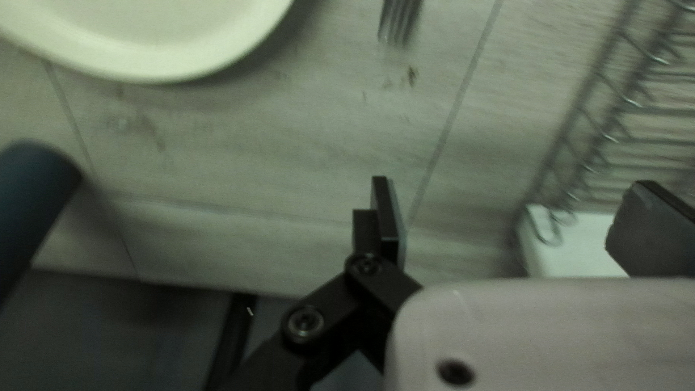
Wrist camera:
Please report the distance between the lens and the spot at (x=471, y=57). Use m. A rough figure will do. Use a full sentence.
The camera sees the spot at (x=471, y=57) at a depth of 0.27 m.
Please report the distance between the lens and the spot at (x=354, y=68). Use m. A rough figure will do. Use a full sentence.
The camera sees the spot at (x=354, y=68) at a depth of 0.28 m.
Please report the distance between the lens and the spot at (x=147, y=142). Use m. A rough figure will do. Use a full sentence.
The camera sees the spot at (x=147, y=142) at a depth of 0.34 m.
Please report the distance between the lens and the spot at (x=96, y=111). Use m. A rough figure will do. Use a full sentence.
The camera sees the spot at (x=96, y=111) at a depth of 0.32 m.
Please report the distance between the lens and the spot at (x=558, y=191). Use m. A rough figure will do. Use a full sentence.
The camera sees the spot at (x=558, y=191) at a depth of 0.35 m.
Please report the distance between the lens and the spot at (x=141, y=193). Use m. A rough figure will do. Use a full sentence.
The camera sees the spot at (x=141, y=193) at a depth of 0.39 m.
